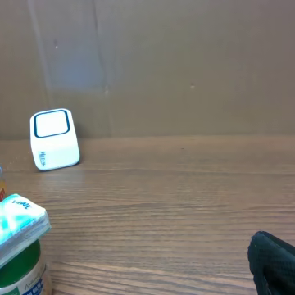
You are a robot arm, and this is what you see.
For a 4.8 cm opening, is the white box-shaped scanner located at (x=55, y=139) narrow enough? no
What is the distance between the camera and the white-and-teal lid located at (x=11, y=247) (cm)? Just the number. 21.8
